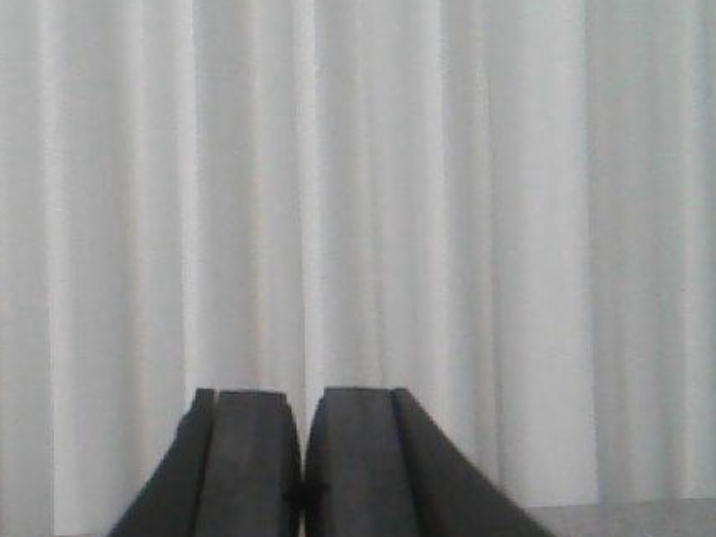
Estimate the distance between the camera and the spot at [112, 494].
85.0 cm.
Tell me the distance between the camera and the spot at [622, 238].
90.8 cm.
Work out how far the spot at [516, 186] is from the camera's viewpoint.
88.4 cm.
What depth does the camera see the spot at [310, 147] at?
83.4 cm.
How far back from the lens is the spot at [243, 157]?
84.2 cm.
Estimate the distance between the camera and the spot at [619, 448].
91.8 cm.
